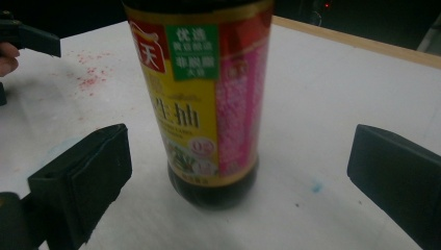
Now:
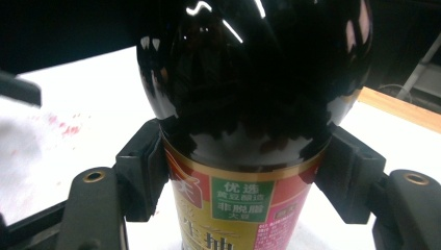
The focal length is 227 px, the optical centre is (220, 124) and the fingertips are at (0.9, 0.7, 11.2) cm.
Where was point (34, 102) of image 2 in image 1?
[54, 54]
